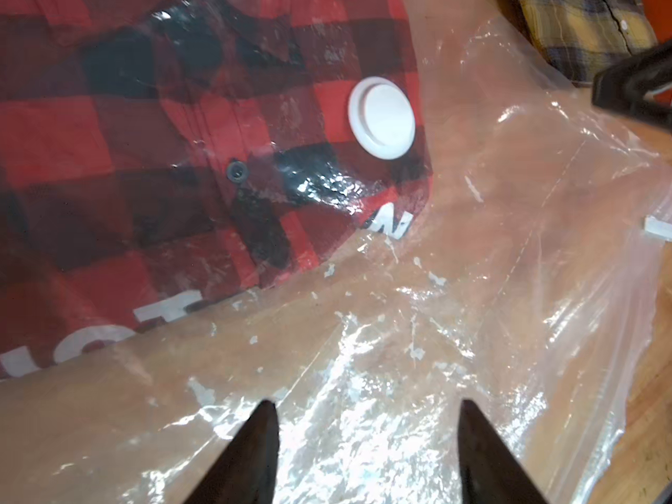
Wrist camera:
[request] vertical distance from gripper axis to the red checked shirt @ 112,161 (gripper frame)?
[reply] Up 3.8 cm
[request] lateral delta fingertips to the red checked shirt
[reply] Left 11.3 cm
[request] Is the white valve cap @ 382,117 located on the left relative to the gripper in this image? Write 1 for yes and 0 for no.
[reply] 0
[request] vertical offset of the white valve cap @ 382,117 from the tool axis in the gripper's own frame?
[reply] Up 4.0 cm
